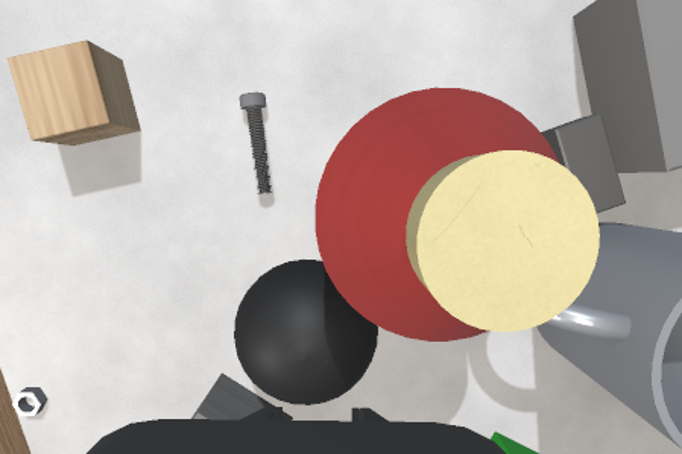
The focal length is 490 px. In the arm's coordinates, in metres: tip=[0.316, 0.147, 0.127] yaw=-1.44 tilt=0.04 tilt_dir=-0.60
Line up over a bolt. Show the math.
Bolt: at (257, 137)
Going straight down, the gripper lands at: (322, 358)
Offset right in the image ≈ -0.032 m
Offset up in the image ≈ 0.090 m
Image right, in the arm's axes = (cos(yaw), sin(yaw)) = (cos(-1.44), sin(-1.44)) = (0.130, -0.991)
Image up, in the arm's axes = (-sin(yaw), cos(yaw)) = (0.991, 0.130)
Move = offset right · image right + offset up · image up = -0.032 · (0.130, -0.991) + 0.090 · (0.991, 0.130) = (0.085, 0.043) m
Goal = tip + move = (0.316, 0.147) + (0.085, 0.043) = (0.401, 0.190) m
Distance to move = √(0.085² + 0.043²) = 0.095 m
Lined up already (within 0.02 m)? 0.095 ≥ 0.02, so no
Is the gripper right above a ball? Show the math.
Ball: at (301, 336)
Going straight down, the gripper lands at: (322, 358)
Offset right in the image ≈ -0.008 m
Offset up in the image ≈ 0.009 m
Image right, in the arm's axes = (cos(yaw), sin(yaw)) = (cos(-1.44), sin(-1.44)) = (0.130, -0.991)
Image up, in the arm's axes = (-sin(yaw), cos(yaw)) = (0.991, 0.130)
Move = offset right · image right + offset up · image up = -0.008 · (0.130, -0.991) + 0.009 · (0.991, 0.130) = (0.008, 0.009) m
Goal = tip + move = (0.316, 0.147) + (0.008, 0.009) = (0.324, 0.156) m
Distance to move = √(0.008² + 0.009²) = 0.012 m
Lined up (within 0.02 m)? 0.012 < 0.02, so yes
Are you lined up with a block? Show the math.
Block: at (588, 158)
Going straight down, the gripper lands at: (322, 358)
Offset right in the image ≈ 0.121 m
Offset up in the image ≈ 0.079 m
Image right, in the arm's axes = (cos(yaw), sin(yaw)) = (cos(-1.44), sin(-1.44)) = (0.130, -0.991)
Image up, in the arm's axes = (-sin(yaw), cos(yaw)) = (0.991, 0.130)
Move = offset right · image right + offset up · image up = 0.121 · (0.130, -0.991) + 0.079 · (0.991, 0.130) = (0.094, -0.110) m
Goal = tip + move = (0.316, 0.147) + (0.094, -0.110) = (0.410, 0.037) m
Distance to move = √(0.094² + (-0.110)²) = 0.145 m
Lined up (within 0.02 m)? 0.145 ≥ 0.02, so no
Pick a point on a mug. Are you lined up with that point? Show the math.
Mug: at (640, 331)
Going straight down, the gripper lands at: (322, 358)
Offset right in the image ≈ 0.107 m
Offset up in the image ≈ 0.019 m
Image right, in the arm's axes = (cos(yaw), sin(yaw)) = (cos(-1.44), sin(-1.44)) = (0.130, -0.991)
Image up, in the arm's axes = (-sin(yaw), cos(yaw)) = (0.991, 0.130)
Move = offset right · image right + offset up · image up = 0.107 · (0.130, -0.991) + 0.019 · (0.991, 0.130) = (0.033, -0.104) m
Goal = tip + move = (0.316, 0.147) + (0.033, -0.104) = (0.349, 0.043) m
Distance to move = √(0.033² + (-0.104)²) = 0.109 m
Lined up (within 0.02 m)? 0.109 ≥ 0.02, so no
